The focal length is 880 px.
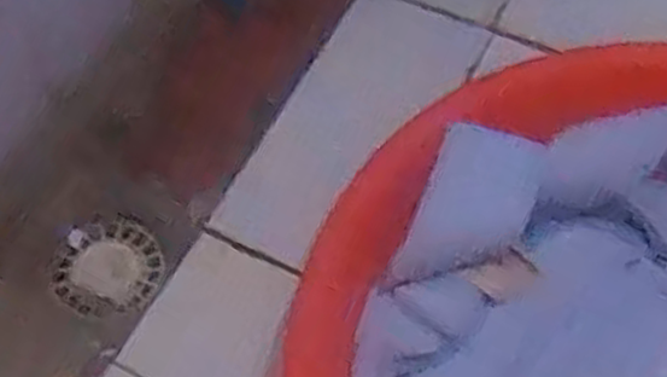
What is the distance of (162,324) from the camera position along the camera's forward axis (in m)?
0.663

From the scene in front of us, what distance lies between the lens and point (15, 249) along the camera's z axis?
2.314 feet

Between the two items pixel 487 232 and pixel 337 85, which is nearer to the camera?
pixel 487 232

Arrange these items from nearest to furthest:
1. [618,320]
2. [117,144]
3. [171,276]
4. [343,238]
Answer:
[343,238], [618,320], [171,276], [117,144]

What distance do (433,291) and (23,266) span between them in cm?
35.8

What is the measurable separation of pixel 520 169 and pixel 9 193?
0.408m

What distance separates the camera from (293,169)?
73.3cm

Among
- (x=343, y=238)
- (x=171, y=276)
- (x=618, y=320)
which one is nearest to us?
(x=343, y=238)

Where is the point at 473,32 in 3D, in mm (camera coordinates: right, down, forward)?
(131, -146, 831)

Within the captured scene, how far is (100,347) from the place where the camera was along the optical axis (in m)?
0.667

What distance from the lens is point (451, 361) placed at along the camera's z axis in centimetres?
53.8

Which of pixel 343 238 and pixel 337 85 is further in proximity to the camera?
pixel 337 85

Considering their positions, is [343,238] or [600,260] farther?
[600,260]

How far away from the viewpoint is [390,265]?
530 millimetres

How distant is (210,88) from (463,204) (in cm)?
34.5

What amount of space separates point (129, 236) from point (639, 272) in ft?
1.334

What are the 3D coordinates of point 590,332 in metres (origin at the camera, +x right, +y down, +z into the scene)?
(0.167, 0.094, 0.576)

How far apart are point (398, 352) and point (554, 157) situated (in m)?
0.164

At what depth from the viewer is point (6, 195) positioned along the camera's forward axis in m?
0.702

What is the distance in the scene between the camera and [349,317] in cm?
50.4

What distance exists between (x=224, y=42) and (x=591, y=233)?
1.308 ft

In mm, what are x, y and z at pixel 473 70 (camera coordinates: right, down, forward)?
(128, -108, 813)

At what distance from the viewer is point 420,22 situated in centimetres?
82.6
